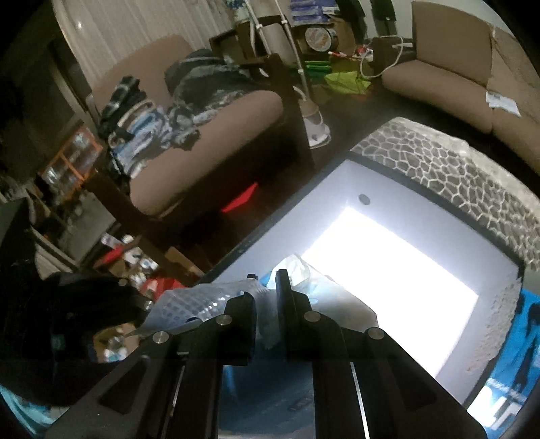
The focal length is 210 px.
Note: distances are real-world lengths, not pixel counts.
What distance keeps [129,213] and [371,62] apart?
134.9 centimetres

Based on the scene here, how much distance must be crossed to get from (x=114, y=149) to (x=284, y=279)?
2.651ft

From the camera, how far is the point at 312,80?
1254mm

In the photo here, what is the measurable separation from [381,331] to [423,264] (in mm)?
248

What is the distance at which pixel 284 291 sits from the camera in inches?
3.71

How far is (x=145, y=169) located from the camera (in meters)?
0.652

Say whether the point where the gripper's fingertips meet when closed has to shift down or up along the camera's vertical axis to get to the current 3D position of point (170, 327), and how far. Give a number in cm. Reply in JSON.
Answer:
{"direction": "down", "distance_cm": 2.8}

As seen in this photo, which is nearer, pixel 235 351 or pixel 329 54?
pixel 235 351

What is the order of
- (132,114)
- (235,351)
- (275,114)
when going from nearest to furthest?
(235,351), (132,114), (275,114)

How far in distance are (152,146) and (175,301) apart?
706mm

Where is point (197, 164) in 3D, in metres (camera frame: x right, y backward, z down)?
(-0.233, -0.665, -0.205)

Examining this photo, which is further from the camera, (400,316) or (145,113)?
(145,113)

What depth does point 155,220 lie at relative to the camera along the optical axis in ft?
2.254

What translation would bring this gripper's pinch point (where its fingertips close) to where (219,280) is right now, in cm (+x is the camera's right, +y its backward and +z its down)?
(-5.2, -9.3, 2.7)

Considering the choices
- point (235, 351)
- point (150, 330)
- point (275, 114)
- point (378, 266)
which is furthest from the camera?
point (275, 114)

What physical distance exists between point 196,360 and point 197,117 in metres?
0.818

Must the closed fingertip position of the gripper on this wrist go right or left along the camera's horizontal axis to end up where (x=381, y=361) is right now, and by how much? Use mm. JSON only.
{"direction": "right", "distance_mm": 37}

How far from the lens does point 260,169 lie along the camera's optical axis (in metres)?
0.882

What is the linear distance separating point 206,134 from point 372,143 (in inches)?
21.01

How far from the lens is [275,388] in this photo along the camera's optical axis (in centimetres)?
8.8

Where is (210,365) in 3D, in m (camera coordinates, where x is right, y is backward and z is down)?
(-0.018, -0.054, 0.046)

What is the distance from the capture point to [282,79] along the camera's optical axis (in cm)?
69.8

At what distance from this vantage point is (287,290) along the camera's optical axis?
0.096m

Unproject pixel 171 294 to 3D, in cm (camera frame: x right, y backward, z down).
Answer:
(-6.4, -12.5, 4.8)

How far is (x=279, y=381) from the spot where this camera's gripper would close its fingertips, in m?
0.064

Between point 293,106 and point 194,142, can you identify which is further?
point 293,106

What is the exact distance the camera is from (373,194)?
258mm
